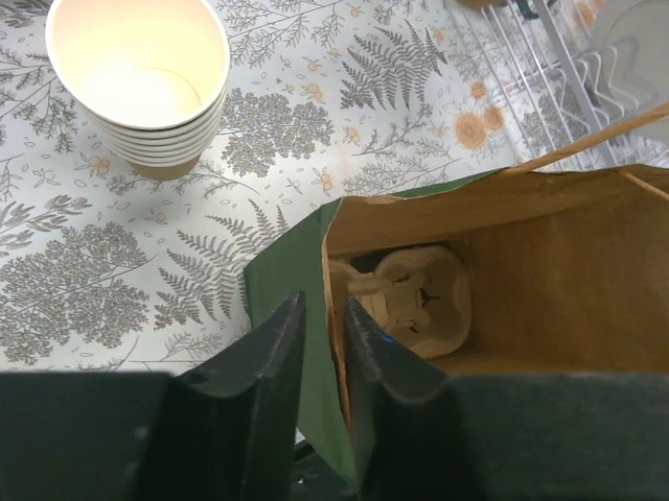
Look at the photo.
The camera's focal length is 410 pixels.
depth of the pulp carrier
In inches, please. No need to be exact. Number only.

16

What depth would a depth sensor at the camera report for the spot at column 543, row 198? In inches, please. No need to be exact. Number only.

10

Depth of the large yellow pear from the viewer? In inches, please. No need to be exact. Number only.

Not in this picture.

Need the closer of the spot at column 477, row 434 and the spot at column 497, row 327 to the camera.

spot at column 477, row 434

